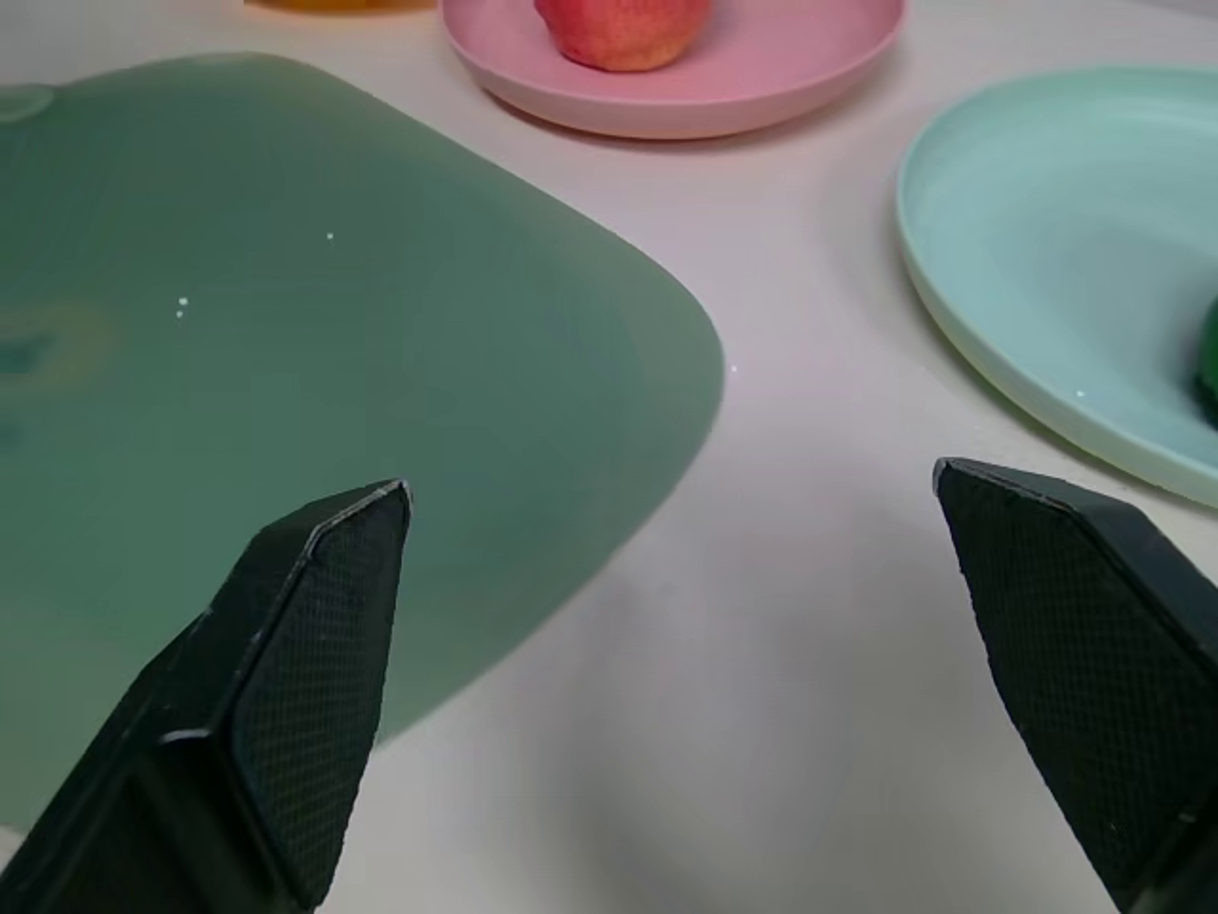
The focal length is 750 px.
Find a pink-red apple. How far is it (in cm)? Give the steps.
Position in the image: (623, 37)
Edge pixels: (552, 36), (697, 36)
Size in pixels = 697 - 552 = 145 px
Physical size ≈ 6.0 cm
Depth = focal length * physical size / size in pixels = 750 * 6.0 / 145 = 31.0 cm
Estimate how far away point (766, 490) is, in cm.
18.7
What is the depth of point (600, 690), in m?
0.157
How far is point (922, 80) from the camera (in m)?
0.309
